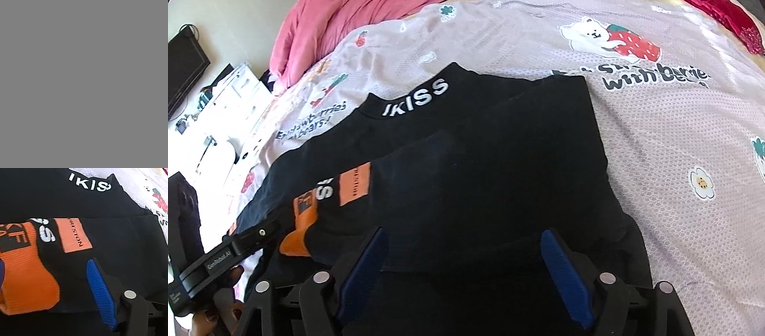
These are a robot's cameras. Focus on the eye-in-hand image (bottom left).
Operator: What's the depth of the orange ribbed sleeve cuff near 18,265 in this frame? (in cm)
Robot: 13.7
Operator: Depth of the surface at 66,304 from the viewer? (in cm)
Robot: 15.4
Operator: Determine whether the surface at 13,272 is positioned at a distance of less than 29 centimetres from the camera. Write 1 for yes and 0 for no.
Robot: 1
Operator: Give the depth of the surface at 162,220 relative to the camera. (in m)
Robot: 0.414
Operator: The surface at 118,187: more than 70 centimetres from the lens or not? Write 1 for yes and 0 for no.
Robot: 0
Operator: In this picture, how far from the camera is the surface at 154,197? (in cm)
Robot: 47.7
